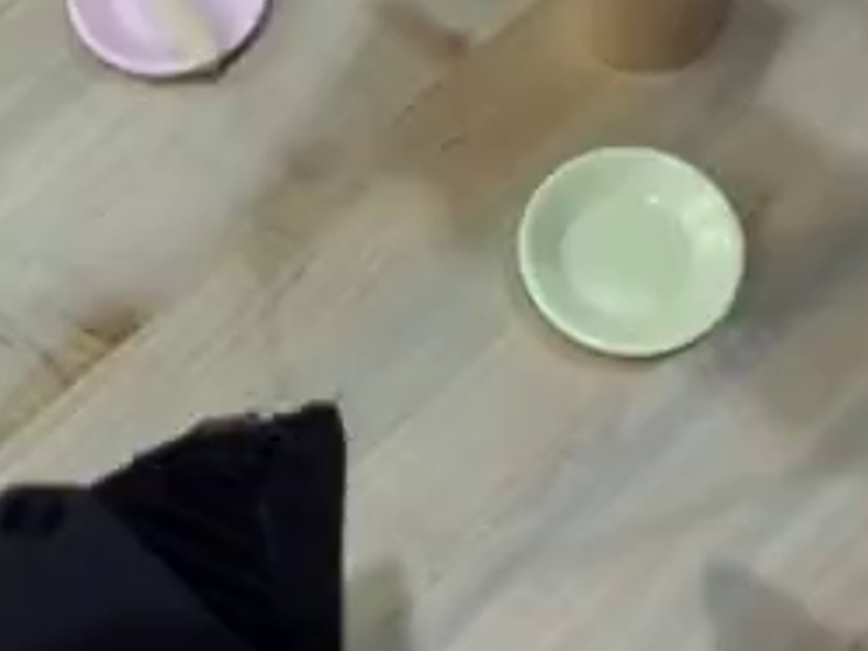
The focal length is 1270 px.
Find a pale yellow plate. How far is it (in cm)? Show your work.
Location: (631, 236)
Edges: (519, 252), (743, 252)
Size in pixels = 743 - 519 = 224 px
Physical size ≈ 7.9 cm
Depth = focal length · physical size / size in pixels = 1270 · 7.9 / 224 = 44.8 cm
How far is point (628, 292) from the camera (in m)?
0.46
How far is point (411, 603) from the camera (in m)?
0.43
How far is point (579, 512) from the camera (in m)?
0.44
